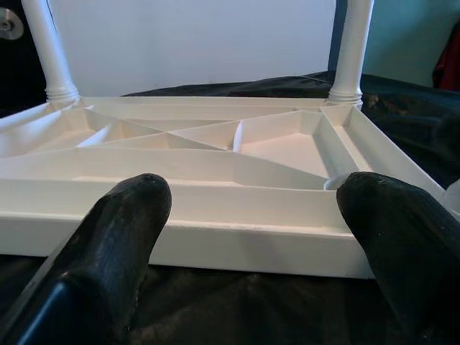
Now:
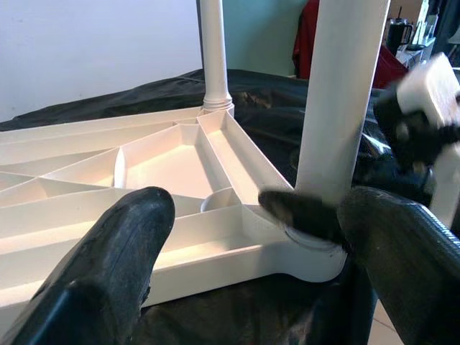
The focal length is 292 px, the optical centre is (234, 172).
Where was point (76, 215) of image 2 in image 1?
[192, 168]
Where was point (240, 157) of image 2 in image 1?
[365, 153]
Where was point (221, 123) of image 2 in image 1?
[344, 117]
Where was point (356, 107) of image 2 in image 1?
out of view
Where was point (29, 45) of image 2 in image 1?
[178, 31]
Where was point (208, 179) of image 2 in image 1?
[327, 166]
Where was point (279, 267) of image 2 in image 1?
hidden
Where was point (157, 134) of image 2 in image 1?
[278, 116]
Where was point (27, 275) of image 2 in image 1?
hidden
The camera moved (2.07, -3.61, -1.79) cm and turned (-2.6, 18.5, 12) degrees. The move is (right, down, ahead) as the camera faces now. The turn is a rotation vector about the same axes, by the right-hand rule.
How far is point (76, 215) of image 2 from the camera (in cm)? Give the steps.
In image 1: (192, 168)
Lens distortion: small
With the camera's turn undone = (192, 168) rotated by (2.6, -18.5, -12) degrees = (86, 174)
Shift in y = 174 − 215 = -41 px
Pixels from centre = 174 − 172 = 2 px
Depth = (focal length × move down − pixels from centre × move ahead) / shift = (292 × (-3.61) − 2 × (-1.79)) / (-41) = (-1054.12 − (-3.58)) / (-41) = -1050.54 / (-41) = 25.6 cm
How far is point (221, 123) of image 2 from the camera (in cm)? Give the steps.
In image 1: (344, 117)
Lens distortion: small
With the camera's turn undone = (344, 117) rotated by (2.6, -18.5, -12) degrees = (232, 96)
Shift in y = 96 − 123 = -27 px
Pixels from centre = 96 − 172 = -76 px
Depth = (focal length × move down − pixels from centre × move ahead) / shift = (292 × (-3.61) − (-76) × (-1.79)) / (-27) = (-1054.12 − 136.04) / (-27) = -1190.16 / (-27) = 44.1 cm
